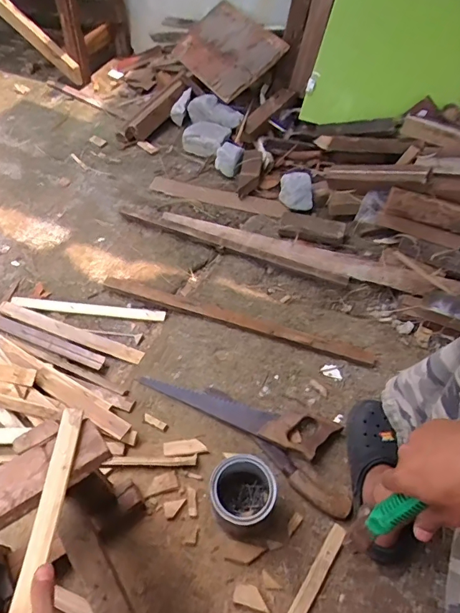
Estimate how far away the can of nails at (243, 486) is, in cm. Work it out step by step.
Opposite edges: (243, 454), (243, 527)
Physical span: about 12.7 cm
Apparent span = 527 - 454 = 73 px
Focal length: about 440 px
Depth = focal length * physical span / apparent span = 440 * 12.7 / 73 = 76.5 cm
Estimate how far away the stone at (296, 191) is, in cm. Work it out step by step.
Opposite edges: (296, 171), (296, 211)
Physical span: about 11.7 cm
Apparent span = 211 - 171 = 40 px
Depth = focal length * physical span / apparent span = 440 * 11.7 / 40 = 128.7 cm
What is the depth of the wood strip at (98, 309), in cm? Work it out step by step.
Opposite edges: (10, 302), (166, 316)
Physical span: about 38.5 cm
Apparent span = sqrt((166 - 10)^2 + (316 - 302)^2) = 157 px
Depth = focal length * physical span / apparent span = 440 * 38.5 / 157 = 107.9 cm
